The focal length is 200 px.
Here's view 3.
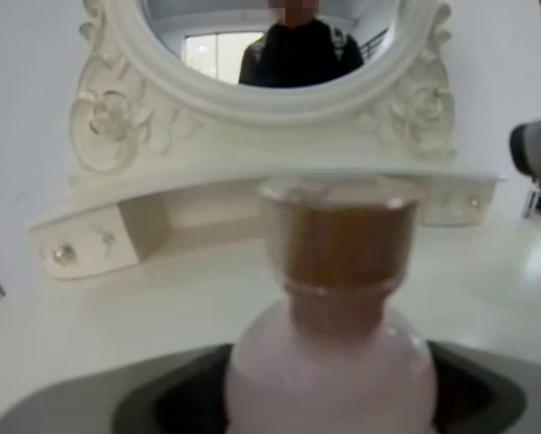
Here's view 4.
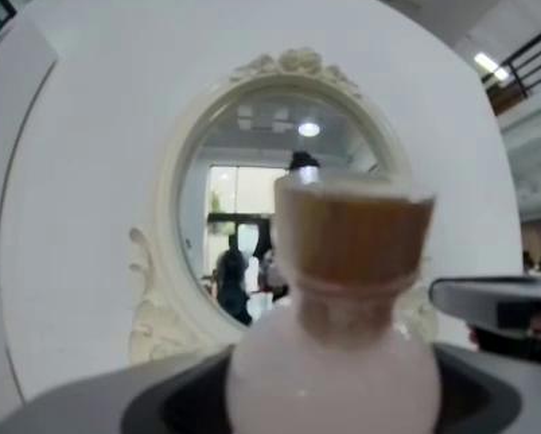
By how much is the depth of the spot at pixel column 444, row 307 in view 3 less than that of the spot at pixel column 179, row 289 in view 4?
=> 22.0 cm.
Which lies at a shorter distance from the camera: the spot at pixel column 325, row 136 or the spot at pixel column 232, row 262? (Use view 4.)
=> The spot at pixel column 232, row 262.
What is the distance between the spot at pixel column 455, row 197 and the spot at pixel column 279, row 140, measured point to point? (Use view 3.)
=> 26.7 cm.
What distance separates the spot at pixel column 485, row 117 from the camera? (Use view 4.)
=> 49.5 cm.
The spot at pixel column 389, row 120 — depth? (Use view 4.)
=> 45.2 cm.
